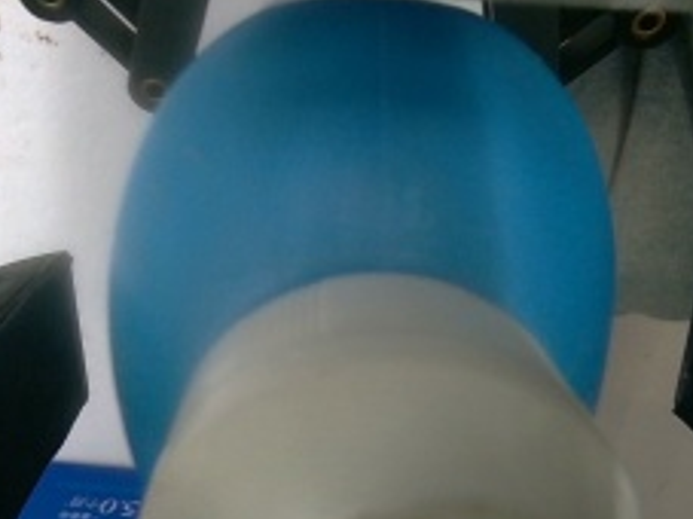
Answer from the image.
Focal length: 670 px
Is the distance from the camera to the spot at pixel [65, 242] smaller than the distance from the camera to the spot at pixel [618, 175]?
yes
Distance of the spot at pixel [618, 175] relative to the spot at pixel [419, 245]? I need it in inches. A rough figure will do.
That's roughly 14 inches.
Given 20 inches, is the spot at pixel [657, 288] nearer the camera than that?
yes
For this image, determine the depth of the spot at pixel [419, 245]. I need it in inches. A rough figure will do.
It's about 3 inches away.
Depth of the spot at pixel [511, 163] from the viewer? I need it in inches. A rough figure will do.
3 inches or so.
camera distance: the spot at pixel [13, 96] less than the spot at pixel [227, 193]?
no
